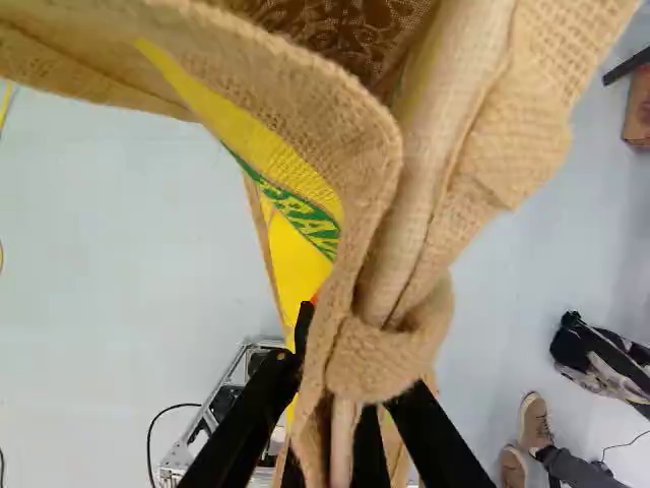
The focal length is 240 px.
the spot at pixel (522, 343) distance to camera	41.4 inches.
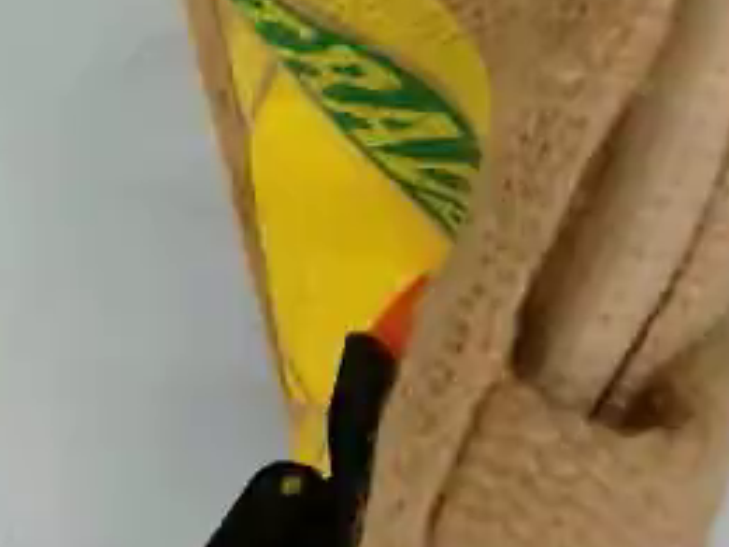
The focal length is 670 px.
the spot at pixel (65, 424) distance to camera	20.5 inches.
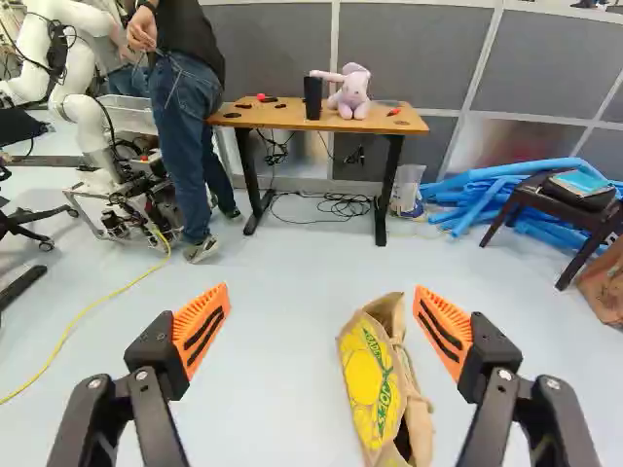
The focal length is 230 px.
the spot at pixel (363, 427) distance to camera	28.6 inches.
